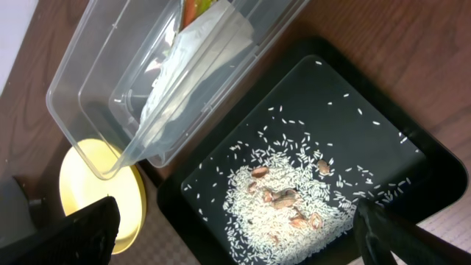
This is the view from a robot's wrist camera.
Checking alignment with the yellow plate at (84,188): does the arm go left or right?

Left, that's it.

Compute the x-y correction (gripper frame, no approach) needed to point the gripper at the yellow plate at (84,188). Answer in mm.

Go 260 mm left and 189 mm down.

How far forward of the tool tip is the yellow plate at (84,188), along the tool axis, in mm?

Around 258 mm forward.

